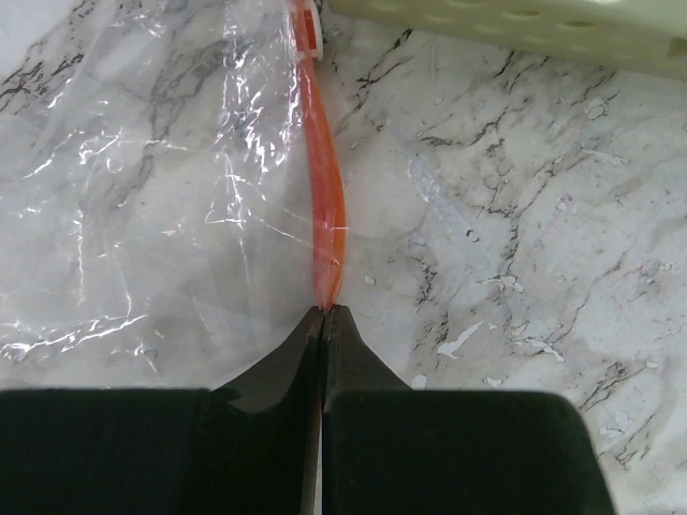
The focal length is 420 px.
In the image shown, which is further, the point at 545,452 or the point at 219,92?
the point at 219,92

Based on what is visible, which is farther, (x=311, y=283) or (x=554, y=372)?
(x=554, y=372)

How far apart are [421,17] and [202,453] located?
0.119 m

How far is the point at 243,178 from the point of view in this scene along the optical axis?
13.5cm

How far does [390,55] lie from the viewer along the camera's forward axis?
131 millimetres

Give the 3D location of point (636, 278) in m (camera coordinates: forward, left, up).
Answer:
(0.167, -0.116, -0.006)

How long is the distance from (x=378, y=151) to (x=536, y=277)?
0.256 ft

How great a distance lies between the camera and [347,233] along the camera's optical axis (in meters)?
0.144

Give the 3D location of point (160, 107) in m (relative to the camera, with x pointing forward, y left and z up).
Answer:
(0.125, 0.056, 0.047)

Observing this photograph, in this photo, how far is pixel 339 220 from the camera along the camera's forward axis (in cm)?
14.0

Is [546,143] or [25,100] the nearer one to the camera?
[25,100]

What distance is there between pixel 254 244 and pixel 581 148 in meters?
0.120

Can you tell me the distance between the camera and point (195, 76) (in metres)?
0.125

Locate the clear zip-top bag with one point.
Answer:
(162, 182)

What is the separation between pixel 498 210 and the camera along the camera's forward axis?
0.151m

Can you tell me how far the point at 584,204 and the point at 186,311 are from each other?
0.149m

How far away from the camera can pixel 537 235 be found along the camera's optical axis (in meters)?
0.155

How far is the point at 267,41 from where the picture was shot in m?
0.125
